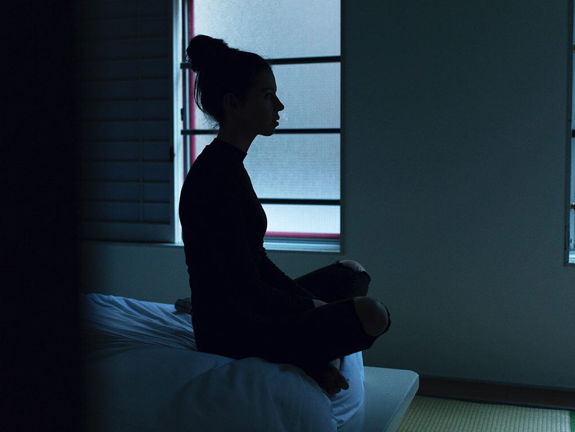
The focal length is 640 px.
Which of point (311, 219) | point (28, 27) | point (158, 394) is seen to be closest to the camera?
point (28, 27)

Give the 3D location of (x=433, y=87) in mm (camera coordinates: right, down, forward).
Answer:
(647, -568, 2849)

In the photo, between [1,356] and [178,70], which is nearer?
[1,356]

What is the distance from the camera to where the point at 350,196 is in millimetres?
3008

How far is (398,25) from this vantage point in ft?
9.43

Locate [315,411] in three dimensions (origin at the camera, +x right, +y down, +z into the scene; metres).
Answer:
(0.07, 0.48, 1.58)

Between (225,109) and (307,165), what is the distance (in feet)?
4.73

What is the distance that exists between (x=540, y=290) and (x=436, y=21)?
1.25 m

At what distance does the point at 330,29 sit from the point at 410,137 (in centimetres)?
66

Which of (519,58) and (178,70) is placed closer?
(519,58)

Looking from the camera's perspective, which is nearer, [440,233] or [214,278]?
[214,278]

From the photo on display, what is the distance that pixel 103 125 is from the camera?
10.8 feet

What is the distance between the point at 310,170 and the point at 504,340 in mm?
1191

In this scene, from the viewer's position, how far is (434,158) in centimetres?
287

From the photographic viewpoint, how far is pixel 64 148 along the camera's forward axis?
1.16 ft

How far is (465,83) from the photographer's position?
110 inches

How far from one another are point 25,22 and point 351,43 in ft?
8.97

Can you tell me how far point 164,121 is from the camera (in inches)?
131

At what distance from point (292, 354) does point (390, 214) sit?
1429 millimetres

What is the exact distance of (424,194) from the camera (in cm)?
289

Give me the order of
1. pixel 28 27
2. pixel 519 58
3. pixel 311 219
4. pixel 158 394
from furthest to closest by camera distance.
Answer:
1. pixel 311 219
2. pixel 519 58
3. pixel 158 394
4. pixel 28 27

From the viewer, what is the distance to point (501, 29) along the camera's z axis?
2737 millimetres

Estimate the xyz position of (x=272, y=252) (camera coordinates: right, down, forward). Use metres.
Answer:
(-0.07, 0.17, 3.11)
